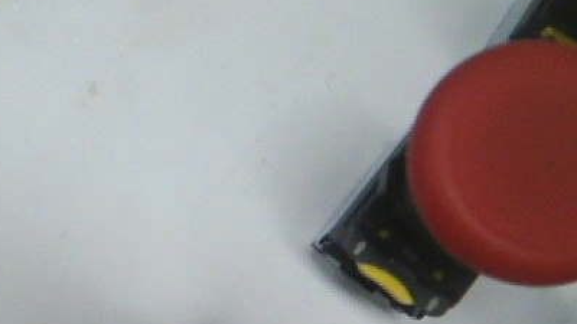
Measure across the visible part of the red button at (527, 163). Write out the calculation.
Real size ≈ 3.8 cm
Endpoints: (527, 41), (527, 282)
Size in the image = 282 − 41 = 241 px
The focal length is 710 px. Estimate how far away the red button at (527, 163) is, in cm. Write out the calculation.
Distance = focal length × real size ÷ size in the image = 710 × 3.8 ÷ 241 = 11.2 cm
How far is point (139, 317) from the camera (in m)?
0.180
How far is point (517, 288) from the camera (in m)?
0.182
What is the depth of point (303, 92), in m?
0.187
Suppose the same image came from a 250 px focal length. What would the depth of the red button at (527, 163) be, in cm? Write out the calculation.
Distance = focal length × real size ÷ size in the image = 250 × 3.8 ÷ 241 = 3.9 cm
